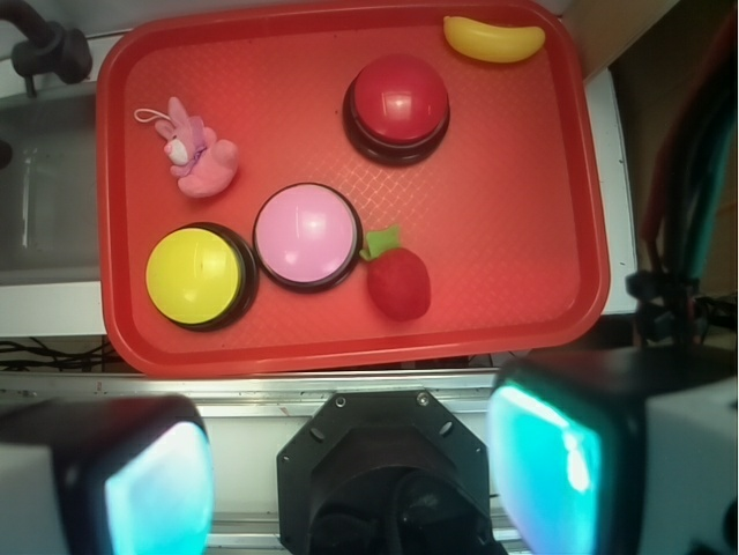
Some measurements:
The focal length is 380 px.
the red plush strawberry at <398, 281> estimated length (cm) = 7.0
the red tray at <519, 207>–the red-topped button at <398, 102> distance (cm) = 13.3
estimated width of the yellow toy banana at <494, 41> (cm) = 3.0
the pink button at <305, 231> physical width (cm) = 8.1
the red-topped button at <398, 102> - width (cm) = 7.9
